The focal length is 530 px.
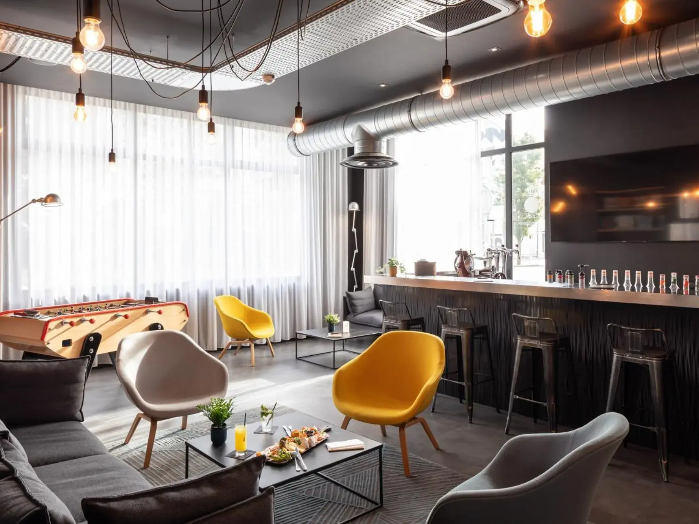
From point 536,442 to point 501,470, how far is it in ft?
0.64

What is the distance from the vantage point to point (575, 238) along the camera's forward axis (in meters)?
6.19

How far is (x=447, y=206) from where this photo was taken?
8320mm

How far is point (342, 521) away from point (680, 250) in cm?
449

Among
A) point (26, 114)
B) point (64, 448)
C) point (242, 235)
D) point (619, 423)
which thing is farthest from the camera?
point (242, 235)

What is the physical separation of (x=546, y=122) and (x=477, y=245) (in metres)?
2.09

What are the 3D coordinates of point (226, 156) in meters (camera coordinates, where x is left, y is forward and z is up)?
(1.69, 7.25, 1.44)

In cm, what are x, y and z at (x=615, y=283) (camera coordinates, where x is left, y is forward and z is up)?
(-238, 475, -19)

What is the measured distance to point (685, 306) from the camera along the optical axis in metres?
3.35

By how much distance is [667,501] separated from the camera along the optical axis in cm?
295

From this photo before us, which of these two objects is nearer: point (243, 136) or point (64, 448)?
point (64, 448)

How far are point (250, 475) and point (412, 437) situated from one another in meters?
2.64

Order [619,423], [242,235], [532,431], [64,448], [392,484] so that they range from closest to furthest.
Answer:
[619,423] < [64,448] < [392,484] < [532,431] < [242,235]

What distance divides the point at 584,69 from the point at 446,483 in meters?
3.46

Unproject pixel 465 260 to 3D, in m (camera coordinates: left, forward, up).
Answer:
(-1.23, 5.61, 0.02)

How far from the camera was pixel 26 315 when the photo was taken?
461cm

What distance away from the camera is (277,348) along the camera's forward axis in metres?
7.44

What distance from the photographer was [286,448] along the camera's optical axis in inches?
108

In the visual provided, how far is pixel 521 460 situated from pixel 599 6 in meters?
3.35

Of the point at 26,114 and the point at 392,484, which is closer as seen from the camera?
the point at 392,484

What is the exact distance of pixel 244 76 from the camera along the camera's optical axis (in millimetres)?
4809

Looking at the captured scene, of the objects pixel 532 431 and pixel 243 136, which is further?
pixel 243 136

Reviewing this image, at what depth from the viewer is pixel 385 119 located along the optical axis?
614cm
